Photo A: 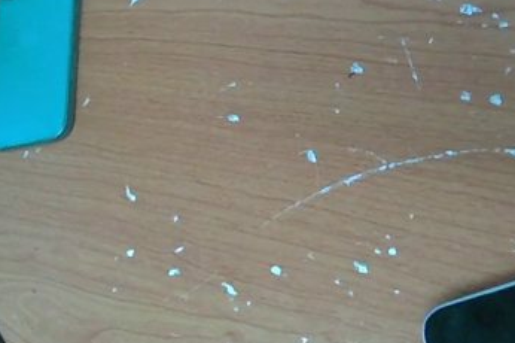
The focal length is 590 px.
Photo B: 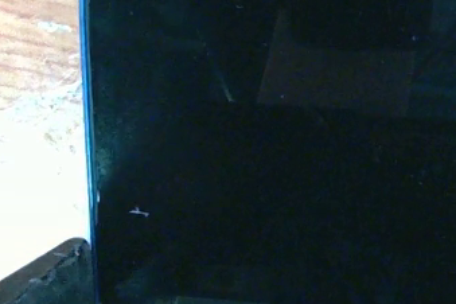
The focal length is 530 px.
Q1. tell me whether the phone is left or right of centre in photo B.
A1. right

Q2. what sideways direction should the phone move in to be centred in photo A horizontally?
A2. right

